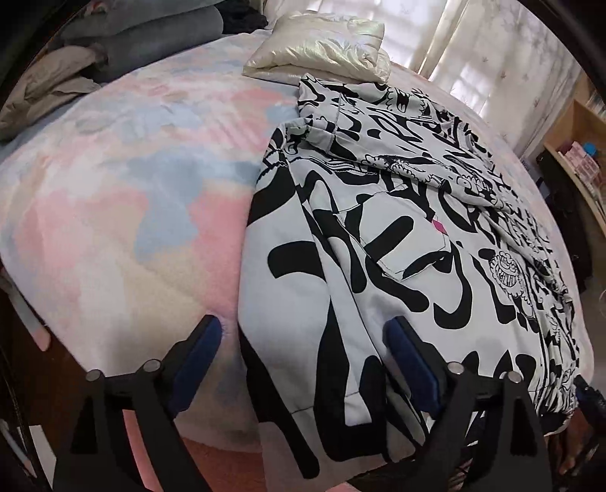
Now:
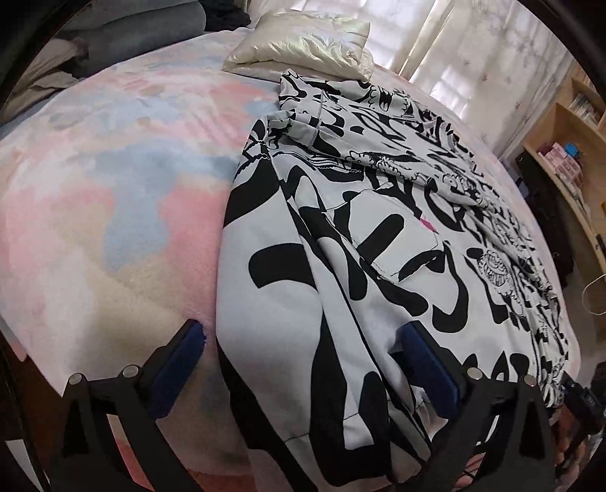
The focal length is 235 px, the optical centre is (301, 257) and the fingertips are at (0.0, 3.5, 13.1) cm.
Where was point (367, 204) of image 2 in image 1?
[379, 207]
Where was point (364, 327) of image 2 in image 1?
[365, 317]
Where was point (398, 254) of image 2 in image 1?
[404, 254]
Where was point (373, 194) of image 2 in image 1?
[386, 197]
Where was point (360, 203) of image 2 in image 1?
[372, 206]
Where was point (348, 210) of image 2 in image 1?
[360, 212]
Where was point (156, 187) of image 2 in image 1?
[184, 190]
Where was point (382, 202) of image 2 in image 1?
[394, 204]
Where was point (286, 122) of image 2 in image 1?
[304, 128]
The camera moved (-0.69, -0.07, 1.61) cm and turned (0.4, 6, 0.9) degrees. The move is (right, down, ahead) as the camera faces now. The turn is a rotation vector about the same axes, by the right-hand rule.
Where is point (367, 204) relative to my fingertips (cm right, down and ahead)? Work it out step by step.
Same point in image 1: (379, 207)
Lens distortion: too large to triangulate
Estimated depth ≈ 17.2 cm
Right of the camera ≈ 5.0 cm
Down from the camera ≈ -4.1 cm
From the fingertips = (right, down, depth) - fingertips = (5.0, -4.1, 17.2) - (0.0, 3.5, 13.1) = (5.0, -7.6, 4.1) cm
Between the fingers? no
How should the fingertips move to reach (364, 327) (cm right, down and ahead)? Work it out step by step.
Same point in image 1: (365, 317)
Lens distortion: small
With the camera's turn undone = (365, 317) rotated by (-0.4, -6, -0.9) degrees = (340, 317)
Shift in x = 340 - 364 = -24 px
Pixels from centre = 340 - 301 = 39 px
Depth = (focal length * move right - pixels from centre * move ahead) / shift = (235 * (-0.69) - 39 * 1.61) / (-24) = (-162.15 - 62.79) / (-24) = -224.94 / (-24) = 9.4 cm
Right of the camera ≈ 2.6 cm
Down from the camera ≈ 3.0 cm
From the fingertips = (right, down, depth) - fingertips = (2.6, 3.0, 9.4) - (0.0, 3.5, 13.1) = (2.6, -0.5, -3.7) cm
Between the fingers? maybe
